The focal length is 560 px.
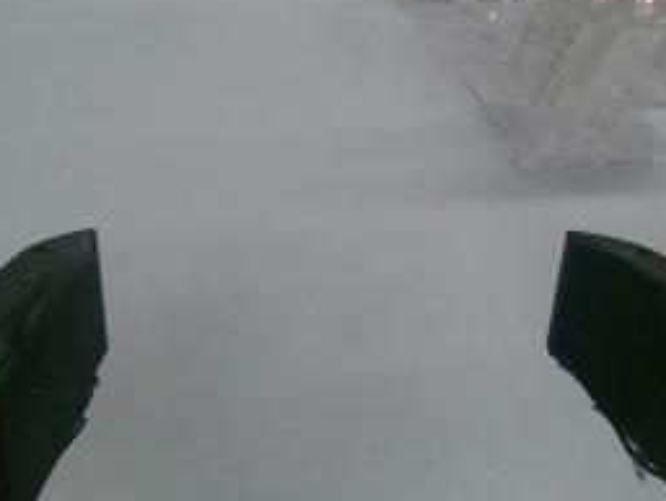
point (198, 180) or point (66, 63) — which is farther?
point (66, 63)

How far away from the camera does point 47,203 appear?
19.3 centimetres

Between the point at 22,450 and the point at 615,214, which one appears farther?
the point at 615,214

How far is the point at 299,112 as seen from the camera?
0.834 feet

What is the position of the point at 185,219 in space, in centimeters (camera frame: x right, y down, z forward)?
(-5.4, -1.1, 20.2)

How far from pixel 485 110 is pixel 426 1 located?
0.105 metres

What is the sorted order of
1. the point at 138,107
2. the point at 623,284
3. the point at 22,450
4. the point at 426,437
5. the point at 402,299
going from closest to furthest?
the point at 22,450, the point at 623,284, the point at 426,437, the point at 402,299, the point at 138,107

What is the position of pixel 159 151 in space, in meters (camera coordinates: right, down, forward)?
(-0.070, -0.040, 0.221)

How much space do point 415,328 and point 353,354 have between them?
2.5 cm

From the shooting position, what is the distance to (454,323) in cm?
19.8

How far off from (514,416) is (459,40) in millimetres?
215

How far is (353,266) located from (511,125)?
0.105 meters

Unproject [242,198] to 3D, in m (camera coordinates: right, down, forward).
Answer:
(-0.035, -0.020, 0.214)

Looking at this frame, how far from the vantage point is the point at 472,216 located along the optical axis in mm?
232

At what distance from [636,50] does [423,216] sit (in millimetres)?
101

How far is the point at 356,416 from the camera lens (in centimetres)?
16.9

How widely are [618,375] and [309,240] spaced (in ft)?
0.425

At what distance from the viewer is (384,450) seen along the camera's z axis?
0.538ft

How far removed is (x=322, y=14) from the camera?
0.314m

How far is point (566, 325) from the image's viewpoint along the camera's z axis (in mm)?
103

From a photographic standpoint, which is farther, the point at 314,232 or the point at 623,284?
the point at 314,232

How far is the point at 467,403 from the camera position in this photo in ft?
0.589

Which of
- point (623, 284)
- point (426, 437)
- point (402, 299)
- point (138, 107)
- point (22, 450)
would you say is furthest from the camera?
point (138, 107)
